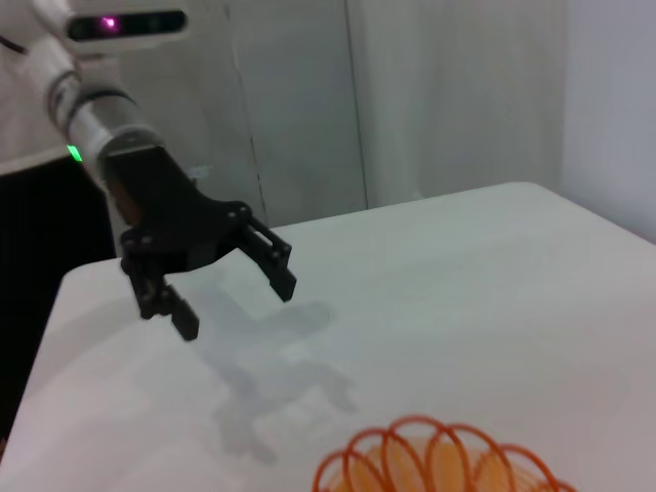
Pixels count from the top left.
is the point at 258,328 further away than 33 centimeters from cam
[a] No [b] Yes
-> [b]
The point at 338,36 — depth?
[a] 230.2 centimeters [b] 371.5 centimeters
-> [a]
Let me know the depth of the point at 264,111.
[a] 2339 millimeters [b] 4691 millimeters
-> [a]
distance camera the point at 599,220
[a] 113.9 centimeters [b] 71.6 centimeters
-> [b]
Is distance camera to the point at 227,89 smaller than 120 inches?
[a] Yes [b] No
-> [a]
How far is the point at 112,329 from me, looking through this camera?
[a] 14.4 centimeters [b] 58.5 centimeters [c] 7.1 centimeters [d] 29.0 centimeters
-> [b]
